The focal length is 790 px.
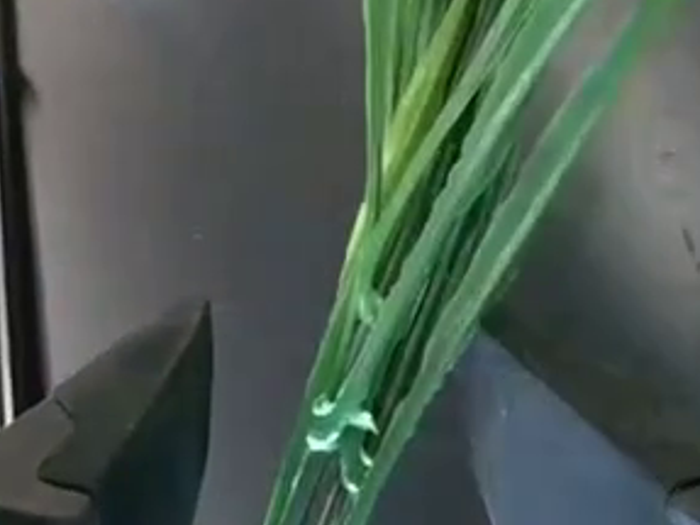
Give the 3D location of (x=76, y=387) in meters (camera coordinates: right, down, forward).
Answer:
(-0.027, 0.012, 0.076)

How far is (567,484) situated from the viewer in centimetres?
7.8

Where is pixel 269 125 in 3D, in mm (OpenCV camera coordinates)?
(-50, -84, 477)

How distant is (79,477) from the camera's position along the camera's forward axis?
60 millimetres

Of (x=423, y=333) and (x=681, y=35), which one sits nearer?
(x=423, y=333)

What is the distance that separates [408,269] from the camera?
9.2 centimetres

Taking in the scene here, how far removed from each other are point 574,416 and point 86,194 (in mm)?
501

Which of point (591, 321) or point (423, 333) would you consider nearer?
point (423, 333)

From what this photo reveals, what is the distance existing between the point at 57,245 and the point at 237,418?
195 mm

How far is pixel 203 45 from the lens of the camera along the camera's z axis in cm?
51.9

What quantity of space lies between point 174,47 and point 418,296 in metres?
0.48

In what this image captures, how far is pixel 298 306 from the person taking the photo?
43.6cm

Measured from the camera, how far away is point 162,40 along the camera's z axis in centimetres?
53.8

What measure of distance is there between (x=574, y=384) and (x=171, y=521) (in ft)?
0.14

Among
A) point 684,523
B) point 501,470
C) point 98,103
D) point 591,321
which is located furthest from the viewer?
point 98,103

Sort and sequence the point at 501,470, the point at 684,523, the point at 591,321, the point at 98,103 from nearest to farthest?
the point at 684,523
the point at 501,470
the point at 591,321
the point at 98,103

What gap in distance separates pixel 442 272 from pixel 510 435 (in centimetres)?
1.9

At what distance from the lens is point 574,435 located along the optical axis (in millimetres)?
76

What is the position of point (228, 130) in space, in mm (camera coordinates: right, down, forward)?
(-78, -83, 491)

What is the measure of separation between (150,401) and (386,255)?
0.113 feet

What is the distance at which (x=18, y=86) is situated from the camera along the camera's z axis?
593 millimetres

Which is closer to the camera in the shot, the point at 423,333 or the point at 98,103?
the point at 423,333

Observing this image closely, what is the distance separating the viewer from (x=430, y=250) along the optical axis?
9.1 cm
